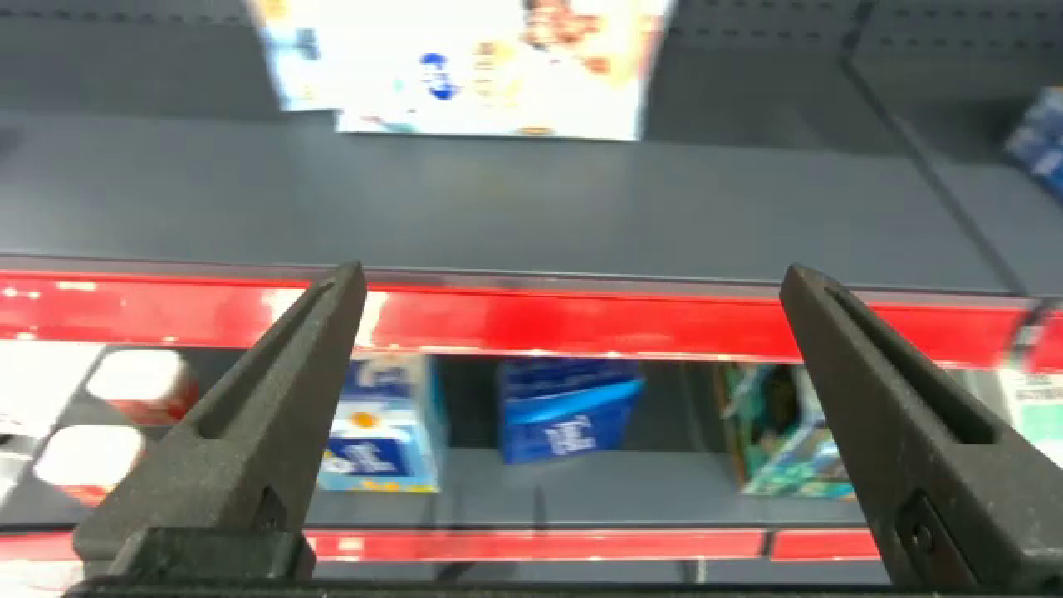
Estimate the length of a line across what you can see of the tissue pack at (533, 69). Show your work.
Real size ≈ 20.1 cm
Edges: (331, 69), (651, 69)
Apparent size = 651 - 331 = 320 px
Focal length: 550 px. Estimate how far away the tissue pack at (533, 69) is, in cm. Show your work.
Depth = focal length × real size / apparent size = 550 × 20.1 / 320 = 34.5 cm
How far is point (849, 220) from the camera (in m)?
0.348
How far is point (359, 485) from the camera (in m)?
0.618
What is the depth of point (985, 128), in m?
0.428
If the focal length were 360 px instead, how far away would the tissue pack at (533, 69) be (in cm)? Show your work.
Depth = focal length × real size / apparent size = 360 × 20.1 / 320 = 22.6 cm
